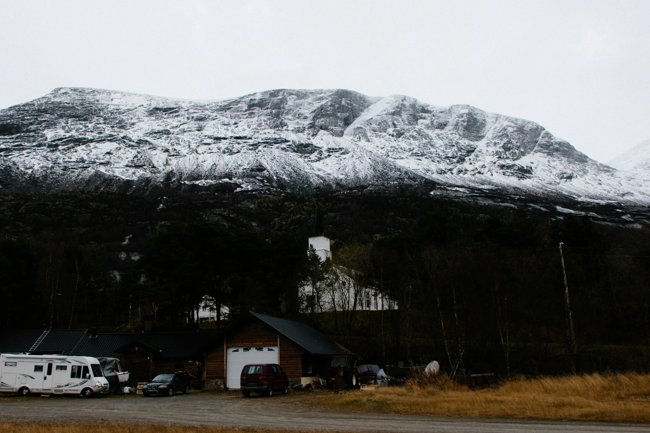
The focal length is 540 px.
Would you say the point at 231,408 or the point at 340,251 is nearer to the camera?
the point at 231,408

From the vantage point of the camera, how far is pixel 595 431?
13.6m

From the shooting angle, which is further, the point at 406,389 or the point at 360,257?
the point at 360,257

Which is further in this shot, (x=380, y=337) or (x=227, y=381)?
(x=380, y=337)

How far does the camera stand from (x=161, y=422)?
1644 cm

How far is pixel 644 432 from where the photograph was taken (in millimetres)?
13153

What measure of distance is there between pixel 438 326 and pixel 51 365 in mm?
25960

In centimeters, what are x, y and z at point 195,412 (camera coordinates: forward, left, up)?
(1995, 480, -727)

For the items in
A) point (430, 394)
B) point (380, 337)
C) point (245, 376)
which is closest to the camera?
point (430, 394)

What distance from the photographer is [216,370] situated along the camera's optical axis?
34.7m

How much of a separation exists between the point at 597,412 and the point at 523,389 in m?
6.99

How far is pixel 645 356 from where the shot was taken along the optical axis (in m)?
34.1

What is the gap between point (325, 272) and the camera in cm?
4908

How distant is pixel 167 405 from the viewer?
2352cm

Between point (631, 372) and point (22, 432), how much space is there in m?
24.7

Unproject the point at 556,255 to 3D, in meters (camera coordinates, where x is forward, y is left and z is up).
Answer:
(52.37, -21.94, -3.71)

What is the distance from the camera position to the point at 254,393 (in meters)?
29.9

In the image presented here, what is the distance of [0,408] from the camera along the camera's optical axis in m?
22.4

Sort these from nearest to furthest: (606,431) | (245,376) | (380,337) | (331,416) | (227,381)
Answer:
1. (606,431)
2. (331,416)
3. (245,376)
4. (227,381)
5. (380,337)

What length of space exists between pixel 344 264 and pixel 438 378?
23996 millimetres

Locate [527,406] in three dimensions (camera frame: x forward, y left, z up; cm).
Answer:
(1818, -663, -627)

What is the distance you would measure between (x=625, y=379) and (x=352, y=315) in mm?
27627

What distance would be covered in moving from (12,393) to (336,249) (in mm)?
35691
